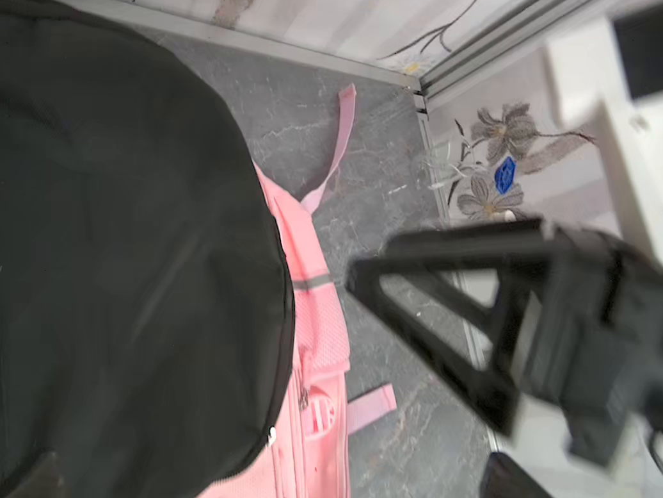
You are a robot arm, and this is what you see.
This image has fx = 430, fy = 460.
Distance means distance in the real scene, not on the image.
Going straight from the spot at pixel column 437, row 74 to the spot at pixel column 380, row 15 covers 18.8 centimetres.
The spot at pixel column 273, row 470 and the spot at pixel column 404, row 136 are 46.1 centimetres apart.
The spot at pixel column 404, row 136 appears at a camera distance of 64.1 centimetres.
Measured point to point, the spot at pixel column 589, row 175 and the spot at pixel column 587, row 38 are 48.1 centimetres apart.
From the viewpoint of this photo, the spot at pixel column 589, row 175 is 58.4 centimetres away.
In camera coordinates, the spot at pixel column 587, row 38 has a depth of 16.3 centimetres.
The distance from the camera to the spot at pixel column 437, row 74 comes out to 71.0 centimetres.
